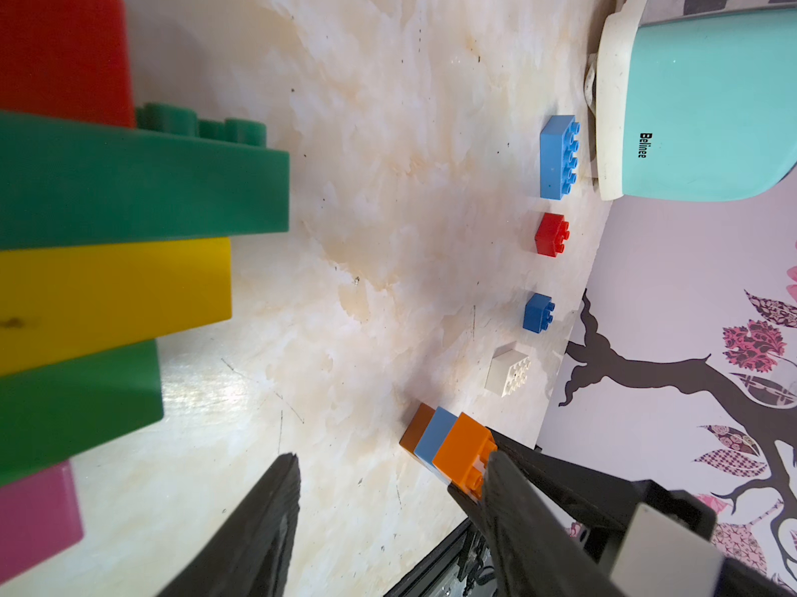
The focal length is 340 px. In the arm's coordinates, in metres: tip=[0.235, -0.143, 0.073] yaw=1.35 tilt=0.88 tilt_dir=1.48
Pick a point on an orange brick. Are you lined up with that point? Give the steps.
Orange brick: pixel (466, 450)
Where the gripper would land if it went straight down: (269, 385)
Offset right in the image ≈ 0.084 m
Offset up in the image ≈ -0.067 m
Image right, in the arm's axes = (cos(yaw), sin(yaw)) = (cos(1.35), sin(1.35)) = (0.219, 0.976)
Image up, in the arm's axes = (-sin(yaw), cos(yaw)) = (-0.976, 0.219)
Move = offset right × image right + offset up × image up = 0.084 × (0.219, 0.976) + (-0.067) × (-0.976, 0.219) = (0.084, 0.067) m
New position = tip + move = (0.235, -0.143) + (0.084, 0.067) = (0.319, -0.076) m
Length of the move = √(0.084² + 0.067²) = 0.107 m
Lined up (within 0.02 m)? 0.107 ≥ 0.02, so no
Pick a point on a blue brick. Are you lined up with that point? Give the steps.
Blue brick: pixel (556, 138)
Where the gripper would land if it went straight down: (269, 385)
Offset right in the image ≈ 0.272 m
Offset up in the image ≈ 0.087 m
Image right, in the arm's axes = (cos(yaw), sin(yaw)) = (cos(1.35), sin(1.35)) = (0.219, 0.976)
Image up, in the arm's axes = (-sin(yaw), cos(yaw)) = (-0.976, 0.219)
Move = offset right × image right + offset up × image up = 0.272 × (0.219, 0.976) + 0.087 × (-0.976, 0.219) = (-0.025, 0.285) m
New position = tip + move = (0.235, -0.143) + (-0.025, 0.285) = (0.210, 0.142) m
Length of the move = √((-0.025)² + 0.285²) = 0.286 m
Lined up (within 0.02 m)? 0.286 ≥ 0.02, so no
